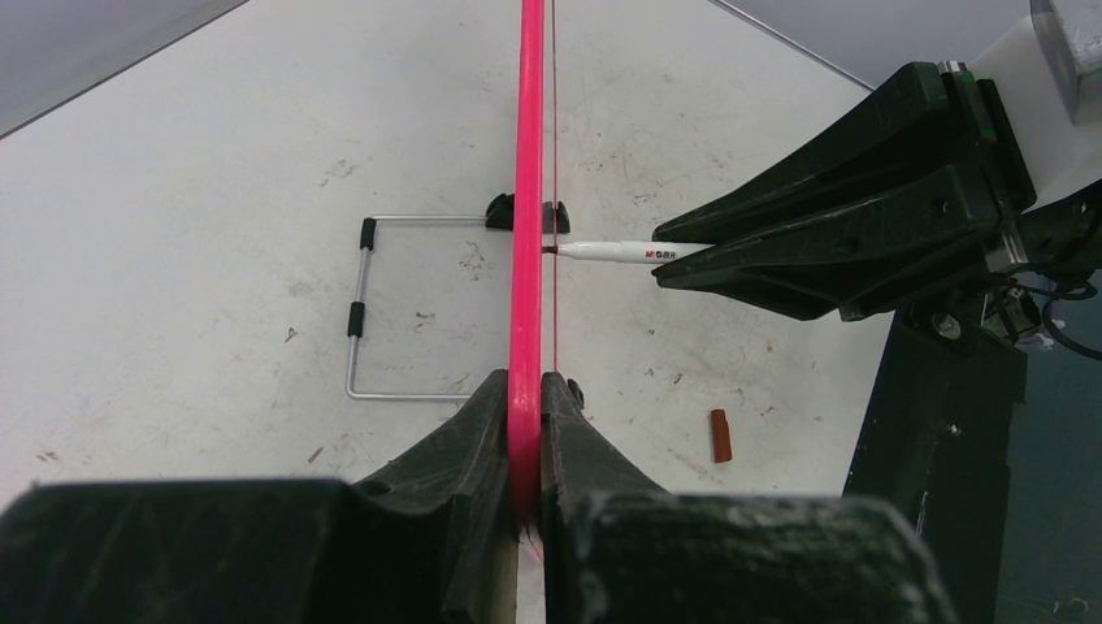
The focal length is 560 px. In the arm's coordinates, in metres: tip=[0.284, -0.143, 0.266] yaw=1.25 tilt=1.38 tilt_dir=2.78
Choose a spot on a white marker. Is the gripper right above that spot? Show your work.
White marker: pixel (633, 252)
Where the gripper would land: (460, 522)
Offset right in the image ~ 0.053 m
Offset up in the image ~ 0.085 m
Image right, in the arm's axes = (cos(yaw), sin(yaw)) = (cos(1.25), sin(1.25)) = (0.315, 0.949)
Image up, in the arm's axes = (-sin(yaw), cos(yaw)) = (-0.949, 0.315)
Move = offset right * image right + offset up * image up = 0.053 * (0.315, 0.949) + 0.085 * (-0.949, 0.315) = (-0.064, 0.077) m
Target = tip + move = (0.284, -0.143) + (-0.064, 0.077) = (0.220, -0.066) m
Length of the move = sqrt((-0.064)**2 + 0.077**2) = 0.100 m
Lined up (within 0.02 m)? 0.100 >= 0.02, so no
